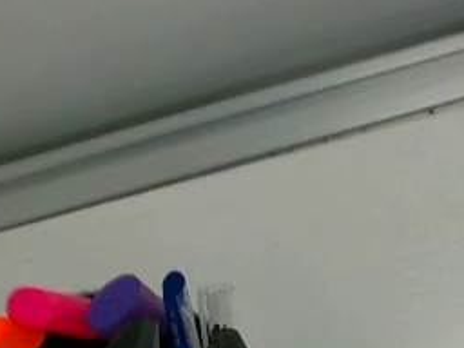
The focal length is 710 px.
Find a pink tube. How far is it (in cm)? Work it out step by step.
Location: (38, 307)
Edges: (7, 302), (85, 319)
Apparent size = sqrt((85 - 7)^2 + (319 - 302)^2) = 80 px
Actual size: about 3.0 cm
Distance from the camera = focal length * actual size / apparent size = 710 * 3.0 / 80 = 26.6 cm
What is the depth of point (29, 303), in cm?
26.7
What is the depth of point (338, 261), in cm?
38.7
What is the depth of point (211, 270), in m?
0.394
